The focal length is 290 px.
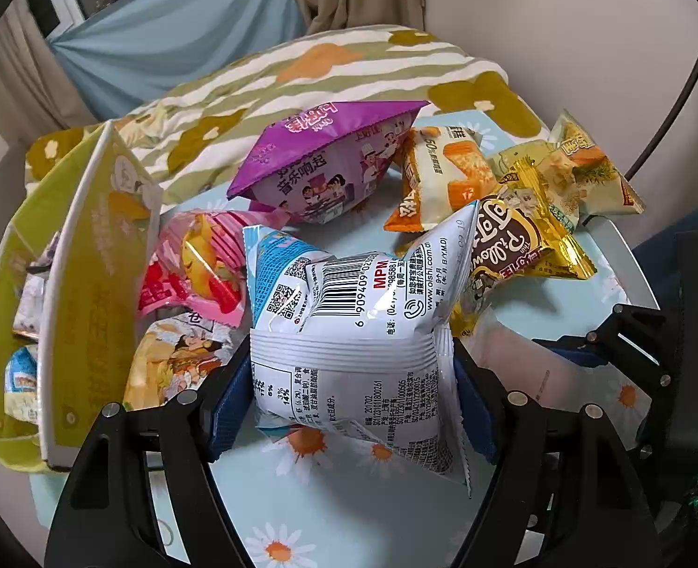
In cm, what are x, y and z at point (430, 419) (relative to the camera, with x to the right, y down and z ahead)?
(2.7, 4.6, 8.7)

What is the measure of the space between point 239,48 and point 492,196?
1.52m

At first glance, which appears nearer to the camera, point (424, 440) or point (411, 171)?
point (424, 440)

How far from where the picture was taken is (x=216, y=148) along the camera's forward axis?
557 millimetres

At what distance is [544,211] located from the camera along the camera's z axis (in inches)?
5.37

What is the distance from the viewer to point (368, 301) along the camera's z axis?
8.6 centimetres

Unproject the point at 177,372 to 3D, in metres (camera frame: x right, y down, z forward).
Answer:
(-0.083, 0.044, 0.117)

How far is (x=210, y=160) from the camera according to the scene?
550 mm

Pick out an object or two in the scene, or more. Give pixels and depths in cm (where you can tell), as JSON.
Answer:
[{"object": "yellow-green storage box", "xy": [93, 283]}, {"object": "daisy cloth", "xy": [332, 517]}, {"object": "pink bag", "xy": [196, 269], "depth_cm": 16.1}, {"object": "purple bag", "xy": [327, 166], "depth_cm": 17.1}, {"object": "patterned cushion", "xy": [308, 72], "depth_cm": 68.2}]

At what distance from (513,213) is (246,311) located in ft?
0.54

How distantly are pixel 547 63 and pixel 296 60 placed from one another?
0.80 meters

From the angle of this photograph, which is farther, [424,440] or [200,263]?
[200,263]

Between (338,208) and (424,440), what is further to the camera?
(338,208)

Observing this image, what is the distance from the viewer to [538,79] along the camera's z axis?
577 millimetres

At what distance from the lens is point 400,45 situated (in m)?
0.71

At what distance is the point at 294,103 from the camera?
61.0cm

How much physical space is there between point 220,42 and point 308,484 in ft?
5.30

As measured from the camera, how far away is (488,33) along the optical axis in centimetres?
63.8
